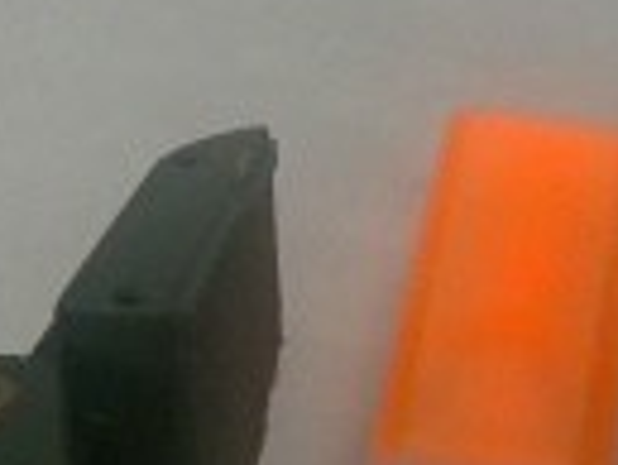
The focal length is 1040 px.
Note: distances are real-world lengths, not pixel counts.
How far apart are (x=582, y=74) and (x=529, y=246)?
0.123ft

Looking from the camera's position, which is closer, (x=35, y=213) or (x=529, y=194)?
(x=529, y=194)

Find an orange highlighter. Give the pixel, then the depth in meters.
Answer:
[505,433], 0.101 meters

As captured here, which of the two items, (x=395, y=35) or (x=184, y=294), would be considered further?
(x=395, y=35)

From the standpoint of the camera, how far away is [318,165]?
0.135 meters

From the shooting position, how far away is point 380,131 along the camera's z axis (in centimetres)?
13.6

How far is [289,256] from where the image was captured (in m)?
0.130

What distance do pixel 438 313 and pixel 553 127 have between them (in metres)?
0.025

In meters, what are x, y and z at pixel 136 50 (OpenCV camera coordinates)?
(-0.023, -0.025, 0.146)

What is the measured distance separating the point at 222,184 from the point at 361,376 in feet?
0.127

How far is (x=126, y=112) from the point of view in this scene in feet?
0.466

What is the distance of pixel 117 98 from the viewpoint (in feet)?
0.470

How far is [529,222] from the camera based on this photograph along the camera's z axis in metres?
0.109

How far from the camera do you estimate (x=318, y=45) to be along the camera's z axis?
143mm

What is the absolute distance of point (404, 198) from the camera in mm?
131

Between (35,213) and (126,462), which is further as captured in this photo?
(35,213)

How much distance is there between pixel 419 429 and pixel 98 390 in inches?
1.51

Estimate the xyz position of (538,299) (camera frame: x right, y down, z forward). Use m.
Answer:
(0.024, 0.007, 0.106)
